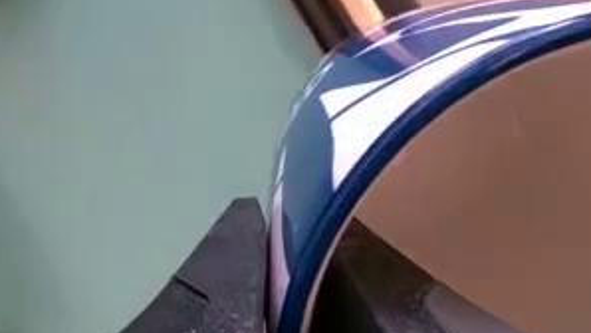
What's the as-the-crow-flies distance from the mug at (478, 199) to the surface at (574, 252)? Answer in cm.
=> About 2.2 centimeters
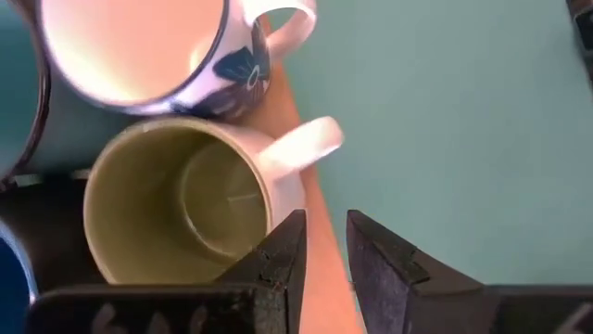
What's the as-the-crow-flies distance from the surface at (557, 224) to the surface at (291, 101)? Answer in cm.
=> About 32.1 centimeters
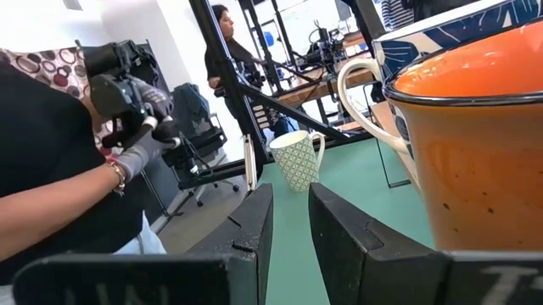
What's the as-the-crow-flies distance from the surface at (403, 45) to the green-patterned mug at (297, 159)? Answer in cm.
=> About 37.8 centimeters
